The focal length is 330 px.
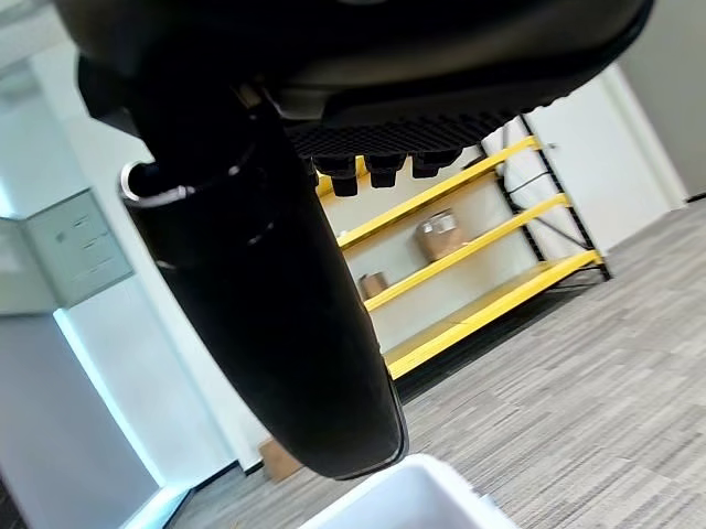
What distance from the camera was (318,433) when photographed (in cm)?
6.9

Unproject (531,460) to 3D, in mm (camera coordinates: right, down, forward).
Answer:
(488, 503, 902)

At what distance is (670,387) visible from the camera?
2.757 feet

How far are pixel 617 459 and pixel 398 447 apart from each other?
0.975 metres

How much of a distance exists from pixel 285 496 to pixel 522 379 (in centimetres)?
115.4

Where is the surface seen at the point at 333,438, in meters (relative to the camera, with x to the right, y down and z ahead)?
(-0.004, 0.034, 0.070)

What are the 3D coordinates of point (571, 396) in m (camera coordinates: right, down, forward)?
(0.686, 0.378, 1.035)

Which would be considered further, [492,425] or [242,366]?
[492,425]

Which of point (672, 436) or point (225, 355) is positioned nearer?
point (225, 355)

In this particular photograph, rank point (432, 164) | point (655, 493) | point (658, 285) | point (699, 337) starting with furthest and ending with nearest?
point (658, 285) > point (699, 337) > point (655, 493) > point (432, 164)

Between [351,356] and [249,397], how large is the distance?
21 millimetres

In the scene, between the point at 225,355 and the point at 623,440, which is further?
the point at 623,440

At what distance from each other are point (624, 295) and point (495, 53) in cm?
180.5

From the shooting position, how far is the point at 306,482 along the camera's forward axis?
5.034 feet

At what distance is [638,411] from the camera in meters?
0.839

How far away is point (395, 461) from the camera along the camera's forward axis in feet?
0.269

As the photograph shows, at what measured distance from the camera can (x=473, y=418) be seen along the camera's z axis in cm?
121.8

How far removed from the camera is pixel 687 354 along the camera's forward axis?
0.903 metres

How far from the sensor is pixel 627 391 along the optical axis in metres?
0.918

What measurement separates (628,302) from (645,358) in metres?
0.466

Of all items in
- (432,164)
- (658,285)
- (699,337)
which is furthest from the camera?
(658,285)

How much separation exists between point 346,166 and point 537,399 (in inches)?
49.76

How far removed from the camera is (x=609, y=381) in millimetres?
994
